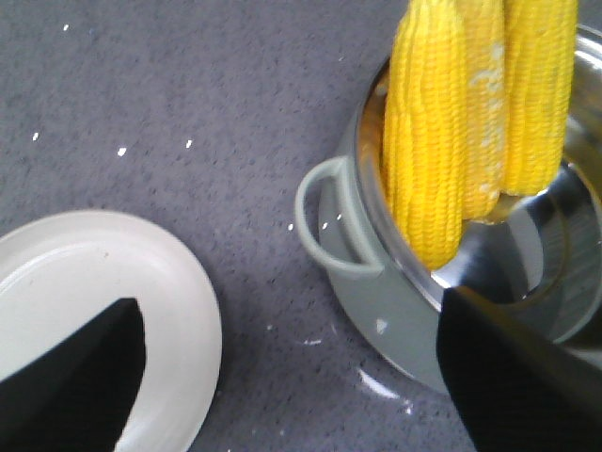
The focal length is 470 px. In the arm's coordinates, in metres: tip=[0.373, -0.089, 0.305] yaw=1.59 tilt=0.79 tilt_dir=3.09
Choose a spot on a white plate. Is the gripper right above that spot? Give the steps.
White plate: pixel (68, 264)
Spot straight below the gripper: (257, 377)
Error right in the image ≈ -0.143 m
Error up in the image ≈ 0.077 m
Image right, in the arm's axes = (cos(yaw), sin(yaw)) = (cos(1.59), sin(1.59)) = (-0.019, 1.000)
Image up, in the arm's axes = (-sin(yaw), cos(yaw)) = (-1.000, -0.019)
Move = error right × image right + error up × image up = -0.143 × (-0.019, 1.000) + 0.077 × (-1.000, -0.019) = (-0.074, -0.144) m
Target = tip + move = (0.373, -0.089) + (-0.074, -0.144) = (0.299, -0.233) m
Length of the move = √((-0.074)² + (-0.144)²) = 0.162 m
Lined up (within 0.02 m)? 0.162 ≥ 0.02, so no
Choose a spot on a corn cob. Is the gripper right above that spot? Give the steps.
Corn cob: pixel (540, 25)
Spot straight below the gripper: (257, 377)
Error right in the image ≈ 0.156 m
Error up in the image ≈ 0.190 m
Image right, in the arm's axes = (cos(yaw), sin(yaw)) = (cos(1.59), sin(1.59)) = (-0.019, 1.000)
Image up, in the arm's axes = (-sin(yaw), cos(yaw)) = (-1.000, -0.019)
Move = error right × image right + error up × image up = 0.156 × (-0.019, 1.000) + 0.190 × (-1.000, -0.019) = (-0.193, 0.152) m
Target = tip + move = (0.373, -0.089) + (-0.193, 0.152) = (0.180, 0.063) m
Length of the move = √((-0.193)² + 0.152²) = 0.246 m
Lined up (within 0.02 m)? 0.246 ≥ 0.02, so no
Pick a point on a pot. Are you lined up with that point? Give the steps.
Pot: pixel (531, 259)
Spot straight below the gripper: (257, 377)
Error right in the image ≈ 0.205 m
Error up in the image ≈ 0.085 m
Image right, in the arm's axes = (cos(yaw), sin(yaw)) = (cos(1.59), sin(1.59)) = (-0.019, 1.000)
Image up, in the arm's axes = (-sin(yaw), cos(yaw)) = (-1.000, -0.019)
Move = error right × image right + error up × image up = 0.205 × (-0.019, 1.000) + 0.085 × (-1.000, -0.019) = (-0.089, 0.203) m
Target = tip + move = (0.373, -0.089) + (-0.089, 0.203) = (0.284, 0.114) m
Length of the move = √((-0.089)² + 0.203²) = 0.222 m
Lined up (within 0.02 m)? 0.222 ≥ 0.02, so no
